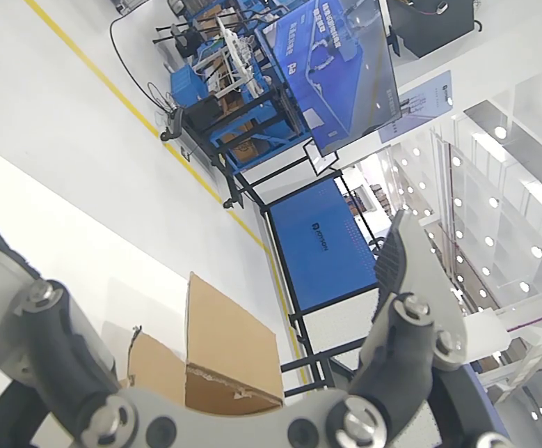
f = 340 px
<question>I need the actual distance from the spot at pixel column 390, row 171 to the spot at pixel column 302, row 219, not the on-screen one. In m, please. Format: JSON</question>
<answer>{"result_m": 2.10}</answer>
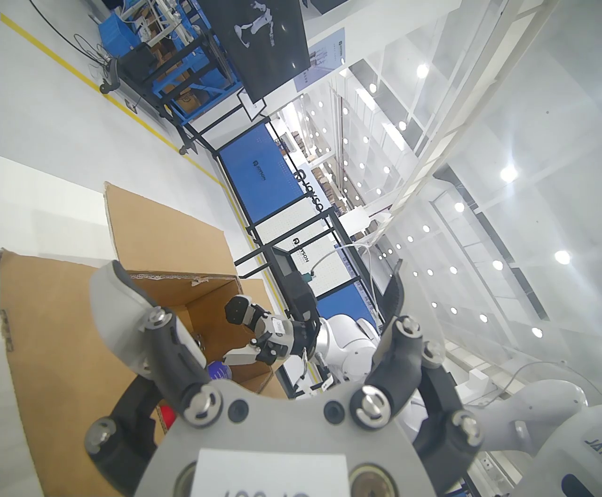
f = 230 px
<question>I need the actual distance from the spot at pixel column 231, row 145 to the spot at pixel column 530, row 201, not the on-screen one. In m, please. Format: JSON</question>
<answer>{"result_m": 5.16}</answer>
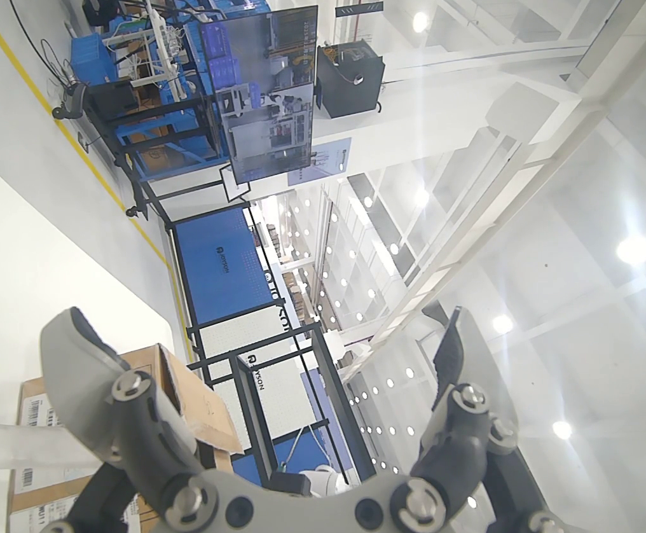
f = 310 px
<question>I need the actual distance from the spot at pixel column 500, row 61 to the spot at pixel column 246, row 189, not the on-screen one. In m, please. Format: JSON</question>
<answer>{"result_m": 3.68}</answer>
